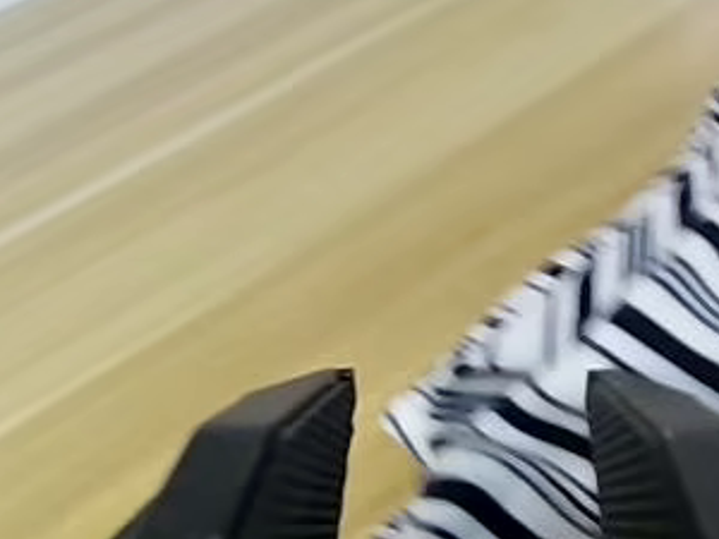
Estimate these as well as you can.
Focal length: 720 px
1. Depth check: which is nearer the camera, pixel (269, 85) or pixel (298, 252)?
pixel (298, 252)
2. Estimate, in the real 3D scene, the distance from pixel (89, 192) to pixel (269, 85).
0.088m
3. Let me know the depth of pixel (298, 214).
0.245m
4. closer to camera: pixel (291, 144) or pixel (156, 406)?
pixel (156, 406)
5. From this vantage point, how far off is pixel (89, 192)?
0.311m
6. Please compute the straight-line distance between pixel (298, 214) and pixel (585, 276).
0.112m
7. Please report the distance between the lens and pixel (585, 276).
0.161m
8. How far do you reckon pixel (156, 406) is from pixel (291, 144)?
0.123m
